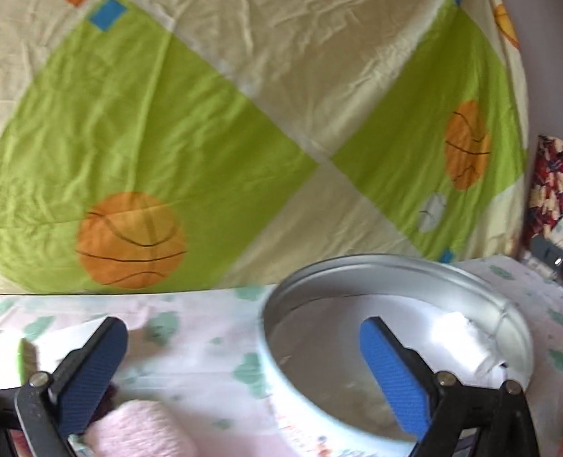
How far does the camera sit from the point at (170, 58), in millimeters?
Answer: 248 mm
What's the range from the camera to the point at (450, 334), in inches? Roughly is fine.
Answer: 10 in
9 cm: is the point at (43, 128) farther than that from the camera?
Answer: yes
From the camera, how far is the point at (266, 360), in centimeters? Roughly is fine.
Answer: 18 cm
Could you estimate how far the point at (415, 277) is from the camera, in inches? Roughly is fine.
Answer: 13 in
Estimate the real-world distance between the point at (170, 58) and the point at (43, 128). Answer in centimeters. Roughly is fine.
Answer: 17 cm
